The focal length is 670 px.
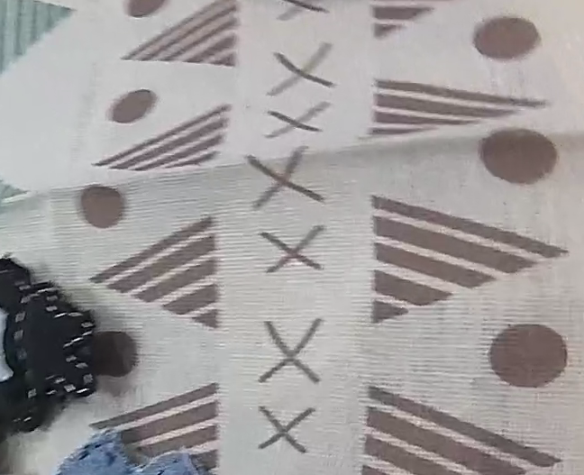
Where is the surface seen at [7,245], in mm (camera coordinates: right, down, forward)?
(-98, 1, 219)

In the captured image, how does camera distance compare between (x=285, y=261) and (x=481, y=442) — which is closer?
(x=481, y=442)

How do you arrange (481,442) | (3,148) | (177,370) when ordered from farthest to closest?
(3,148), (177,370), (481,442)

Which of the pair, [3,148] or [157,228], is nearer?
[157,228]

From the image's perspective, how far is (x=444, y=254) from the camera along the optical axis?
15.6cm

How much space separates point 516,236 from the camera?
14.9cm

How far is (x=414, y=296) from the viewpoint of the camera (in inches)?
6.18

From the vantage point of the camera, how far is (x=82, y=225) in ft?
0.67

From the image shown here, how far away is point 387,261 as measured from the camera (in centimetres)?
16.2

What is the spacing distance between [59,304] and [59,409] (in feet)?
0.12

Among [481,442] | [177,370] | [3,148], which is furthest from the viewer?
[3,148]

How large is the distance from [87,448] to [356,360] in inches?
3.35

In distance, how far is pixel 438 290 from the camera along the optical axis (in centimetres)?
15.4

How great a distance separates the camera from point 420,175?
0.531 ft

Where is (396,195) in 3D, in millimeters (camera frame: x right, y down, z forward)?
(26, -11, 164)

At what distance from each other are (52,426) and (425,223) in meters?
0.13

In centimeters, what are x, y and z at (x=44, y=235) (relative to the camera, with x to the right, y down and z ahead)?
(-8.0, -0.2, 20.9)

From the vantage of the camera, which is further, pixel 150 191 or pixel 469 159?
pixel 150 191

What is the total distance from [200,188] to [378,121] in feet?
0.17

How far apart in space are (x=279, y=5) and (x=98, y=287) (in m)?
0.11

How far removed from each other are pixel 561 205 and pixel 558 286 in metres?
0.02

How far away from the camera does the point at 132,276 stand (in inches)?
7.75

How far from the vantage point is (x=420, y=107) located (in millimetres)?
172
